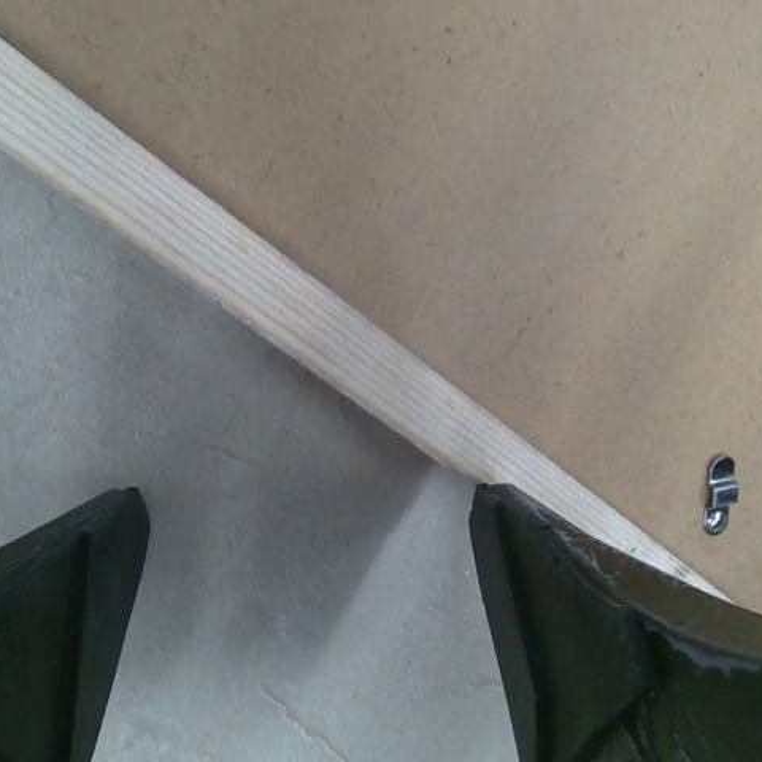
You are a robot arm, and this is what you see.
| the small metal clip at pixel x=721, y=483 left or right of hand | Right |
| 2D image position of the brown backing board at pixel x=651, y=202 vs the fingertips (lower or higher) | Higher |
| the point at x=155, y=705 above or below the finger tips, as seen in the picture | Below |
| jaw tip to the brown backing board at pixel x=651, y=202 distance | 10.3cm |
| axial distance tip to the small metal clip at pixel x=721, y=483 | 1.9cm |
